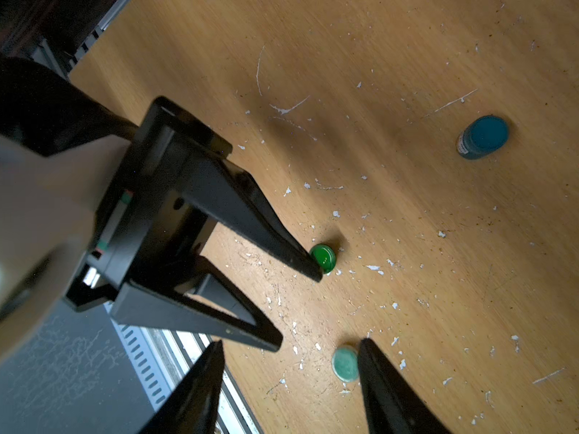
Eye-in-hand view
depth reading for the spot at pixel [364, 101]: 298 millimeters
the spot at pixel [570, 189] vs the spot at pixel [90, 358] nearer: the spot at pixel [570, 189]
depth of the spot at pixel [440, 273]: 273 millimeters
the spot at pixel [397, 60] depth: 290 millimeters
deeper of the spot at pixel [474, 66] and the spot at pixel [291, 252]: the spot at pixel [474, 66]
